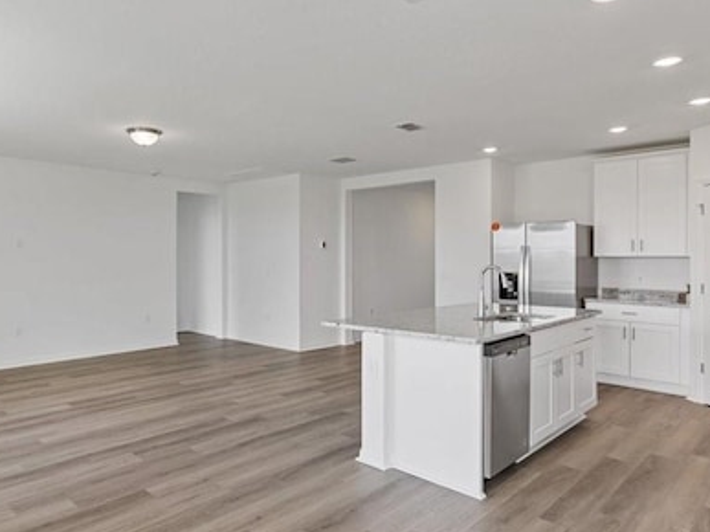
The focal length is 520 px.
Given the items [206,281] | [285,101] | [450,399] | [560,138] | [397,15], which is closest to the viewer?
[397,15]

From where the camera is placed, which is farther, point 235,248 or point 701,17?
point 235,248

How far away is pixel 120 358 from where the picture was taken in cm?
683

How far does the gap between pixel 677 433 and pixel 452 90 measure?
324 centimetres

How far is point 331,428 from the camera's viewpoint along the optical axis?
14.2 feet

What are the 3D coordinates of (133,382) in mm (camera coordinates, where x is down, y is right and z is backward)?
(1314, -2508, -5565)

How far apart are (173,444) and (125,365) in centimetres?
308

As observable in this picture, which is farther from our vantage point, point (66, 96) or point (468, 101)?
point (468, 101)

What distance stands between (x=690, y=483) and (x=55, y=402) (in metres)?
5.03

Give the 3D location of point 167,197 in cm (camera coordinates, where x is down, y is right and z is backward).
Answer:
(-108, -296, -783)

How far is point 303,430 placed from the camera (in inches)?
167

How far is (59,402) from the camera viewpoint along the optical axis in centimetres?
468

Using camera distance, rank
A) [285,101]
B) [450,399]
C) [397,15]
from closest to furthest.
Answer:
[397,15] → [450,399] → [285,101]

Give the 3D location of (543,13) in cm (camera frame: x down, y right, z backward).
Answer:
(-127, 92, -281)

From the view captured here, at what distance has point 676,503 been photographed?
11.0ft

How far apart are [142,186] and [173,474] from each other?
5.36 meters

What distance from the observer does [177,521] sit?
269cm

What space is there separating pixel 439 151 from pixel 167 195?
4.16 metres

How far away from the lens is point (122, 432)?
3969mm

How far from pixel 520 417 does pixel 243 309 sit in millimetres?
5756

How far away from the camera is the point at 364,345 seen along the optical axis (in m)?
3.81

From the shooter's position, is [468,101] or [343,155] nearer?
[468,101]

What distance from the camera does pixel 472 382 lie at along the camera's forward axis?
10.9 ft
